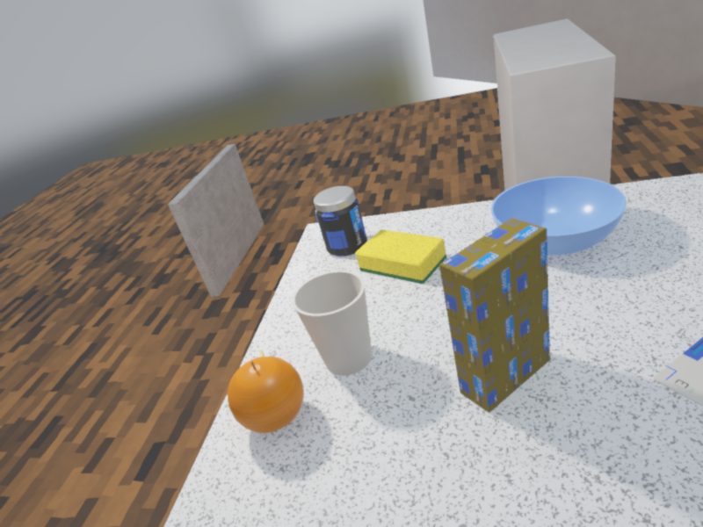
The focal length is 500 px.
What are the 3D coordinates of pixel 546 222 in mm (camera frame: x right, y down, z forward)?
(287, -60, 737)

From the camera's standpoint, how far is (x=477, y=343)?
0.44m

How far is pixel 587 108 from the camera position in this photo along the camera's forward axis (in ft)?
4.41

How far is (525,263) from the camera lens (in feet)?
1.43

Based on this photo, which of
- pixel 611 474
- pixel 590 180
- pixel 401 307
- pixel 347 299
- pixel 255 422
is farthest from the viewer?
pixel 590 180

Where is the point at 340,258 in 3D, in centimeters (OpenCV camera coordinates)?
(-1.8, -0.8, 79.6)

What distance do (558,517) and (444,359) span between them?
20.1 cm

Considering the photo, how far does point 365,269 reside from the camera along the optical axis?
74.2cm

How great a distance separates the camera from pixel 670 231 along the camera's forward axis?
0.66 m

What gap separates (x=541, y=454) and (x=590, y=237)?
29.3cm

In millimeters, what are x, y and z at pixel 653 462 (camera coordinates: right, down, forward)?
(246, 162, 407)

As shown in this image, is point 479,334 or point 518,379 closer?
point 479,334

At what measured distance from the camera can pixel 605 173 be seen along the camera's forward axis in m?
1.43

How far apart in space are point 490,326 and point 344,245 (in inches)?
14.89

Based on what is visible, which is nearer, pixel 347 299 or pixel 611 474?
pixel 611 474

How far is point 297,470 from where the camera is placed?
47.9cm

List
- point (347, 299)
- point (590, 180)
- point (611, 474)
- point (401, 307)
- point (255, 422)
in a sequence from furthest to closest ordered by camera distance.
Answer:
1. point (590, 180)
2. point (401, 307)
3. point (347, 299)
4. point (255, 422)
5. point (611, 474)

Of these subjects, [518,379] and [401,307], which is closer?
[518,379]

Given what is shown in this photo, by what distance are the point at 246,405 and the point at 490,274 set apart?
0.26 m

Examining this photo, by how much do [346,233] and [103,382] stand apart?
1901 millimetres

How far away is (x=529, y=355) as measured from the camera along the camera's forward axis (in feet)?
1.61

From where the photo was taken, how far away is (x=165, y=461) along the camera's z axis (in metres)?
1.75

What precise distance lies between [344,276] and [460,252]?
17.4 cm
